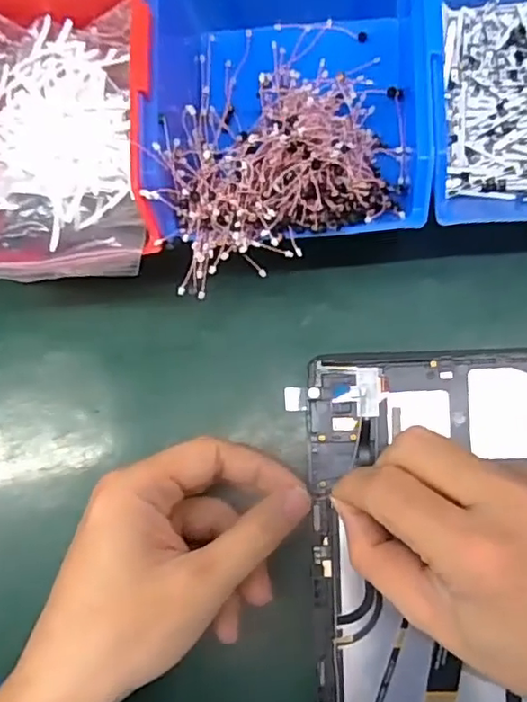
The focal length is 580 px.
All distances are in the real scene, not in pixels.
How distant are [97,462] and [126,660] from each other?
119 millimetres

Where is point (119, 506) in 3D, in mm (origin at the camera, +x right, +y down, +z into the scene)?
(-57, 63, 233)

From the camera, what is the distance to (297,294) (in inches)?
12.41

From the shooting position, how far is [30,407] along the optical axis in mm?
323

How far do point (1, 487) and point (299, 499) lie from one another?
0.539ft

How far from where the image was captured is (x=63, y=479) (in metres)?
0.313

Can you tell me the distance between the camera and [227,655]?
0.991ft

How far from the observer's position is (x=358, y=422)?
268 millimetres

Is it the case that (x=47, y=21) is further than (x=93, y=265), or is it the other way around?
(x=47, y=21)

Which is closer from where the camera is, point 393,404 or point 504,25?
point 393,404

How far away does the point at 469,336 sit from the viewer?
0.949 ft

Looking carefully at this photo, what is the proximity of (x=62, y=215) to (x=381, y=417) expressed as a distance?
0.178 m

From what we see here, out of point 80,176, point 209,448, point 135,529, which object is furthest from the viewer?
point 80,176

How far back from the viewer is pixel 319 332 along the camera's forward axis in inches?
12.14

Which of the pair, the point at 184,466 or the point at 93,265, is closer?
the point at 184,466

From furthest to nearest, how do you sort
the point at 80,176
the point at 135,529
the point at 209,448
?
the point at 80,176
the point at 209,448
the point at 135,529

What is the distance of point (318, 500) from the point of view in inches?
10.40

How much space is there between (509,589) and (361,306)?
16.5cm

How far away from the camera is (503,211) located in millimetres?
291

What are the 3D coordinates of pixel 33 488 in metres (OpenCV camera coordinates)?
(-0.119, 0.074, 0.313)

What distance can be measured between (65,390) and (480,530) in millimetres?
225

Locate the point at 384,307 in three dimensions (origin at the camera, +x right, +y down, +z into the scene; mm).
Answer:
(64, -21, 305)

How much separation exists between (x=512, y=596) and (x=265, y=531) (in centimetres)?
10.5
